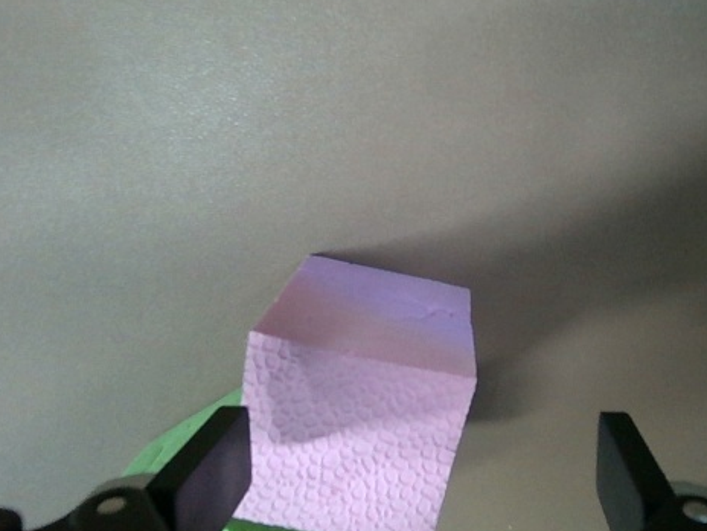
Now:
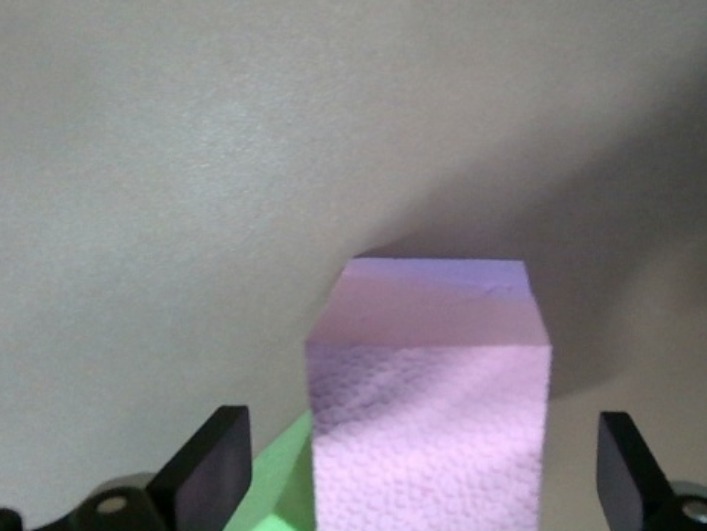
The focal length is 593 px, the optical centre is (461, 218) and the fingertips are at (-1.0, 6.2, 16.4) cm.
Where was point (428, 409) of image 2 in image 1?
[353, 415]
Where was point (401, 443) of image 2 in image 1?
[321, 442]
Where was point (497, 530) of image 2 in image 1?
out of view
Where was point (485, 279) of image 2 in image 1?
[431, 301]
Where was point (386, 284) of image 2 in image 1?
[337, 288]
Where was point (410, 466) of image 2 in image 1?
[325, 464]
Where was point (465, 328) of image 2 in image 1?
[402, 347]
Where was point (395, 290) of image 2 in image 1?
[344, 296]
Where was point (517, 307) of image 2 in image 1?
[454, 335]
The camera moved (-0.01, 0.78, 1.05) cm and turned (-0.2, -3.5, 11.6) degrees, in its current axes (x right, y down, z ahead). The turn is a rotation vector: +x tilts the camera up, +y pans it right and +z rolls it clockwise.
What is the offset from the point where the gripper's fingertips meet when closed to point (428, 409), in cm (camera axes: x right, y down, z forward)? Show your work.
In image 1: (353, 415)
Lens distortion: small
Corrected for the turn = (353, 415) rotated by (0.2, 3.5, -11.6) degrees = (431, 425)
Parallax in y = 425 - 409 = 16 px
Pixels from centre = 425 - 218 = 207 px
Depth = (focal length * move down - pixels from centre * move ahead) / parallax = (593 * 0.78 - 207 * 1.05) / 16 = (462.54 - 217.35) / 16 = 245.19 / 16 = 15.3 cm
Right of the camera = (x - centre x) * depth / focal length = (428 - 461) * 15.3 / 593 = -0.9 cm
Down from the camera = (y - centre y) * depth / focal length = (409 - 218) * 15.3 / 593 = 4.9 cm
Offset = (right, down, depth) - fingertips = (-0.9, 4.9, 15.3) - (-1.0, 6.2, 16.4) = (0.1, -1.3, -1.1) cm
Would closing now pinch that exact spot? maybe
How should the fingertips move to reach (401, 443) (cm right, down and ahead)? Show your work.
In image 1: (321, 442)
Lens distortion: small
Corrected for the turn = (321, 442) rotated by (0.2, 3.5, -11.6) degrees = (406, 457)
Parallax in y = 457 - 443 = 14 px
Pixels from centre = 457 - 218 = 239 px
Depth = (focal length * move down - pixels from centre * move ahead) / parallax = (593 * 0.78 - 239 * 1.05) / 14 = (462.54 - 250.95) / 14 = 211.59 / 14 = 15.1 cm
Right of the camera = (x - centre x) * depth / focal length = (401 - 461) * 15.1 / 593 = -1.5 cm
Down from the camera = (y - centre y) * depth / focal length = (443 - 218) * 15.1 / 593 = 5.7 cm
Offset = (right, down, depth) - fingertips = (-1.5, 5.7, 15.1) - (-1.0, 6.2, 16.4) = (-0.5, -0.5, -1.3) cm
Would closing now pinch that exact spot? yes
